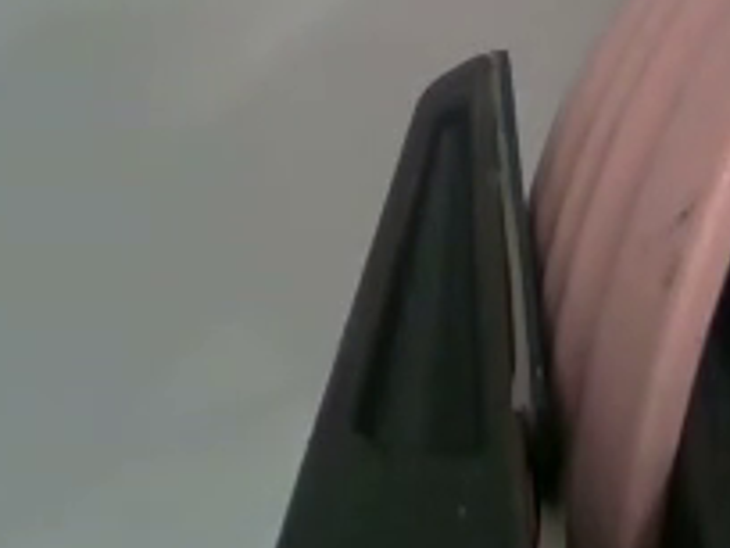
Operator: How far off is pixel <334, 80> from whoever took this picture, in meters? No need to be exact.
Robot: It's 0.15 m away.
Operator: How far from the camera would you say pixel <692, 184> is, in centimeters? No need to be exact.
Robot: Estimated at 7 cm.
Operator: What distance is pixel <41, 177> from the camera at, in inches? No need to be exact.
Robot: It's roughly 5 in from the lens.
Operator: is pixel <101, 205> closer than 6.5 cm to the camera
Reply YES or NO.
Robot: NO.
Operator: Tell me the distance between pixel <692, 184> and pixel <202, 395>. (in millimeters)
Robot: Roughly 121 mm in a straight line.
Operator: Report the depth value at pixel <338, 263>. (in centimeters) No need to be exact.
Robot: Pixel <338, 263> sits about 18 cm away.
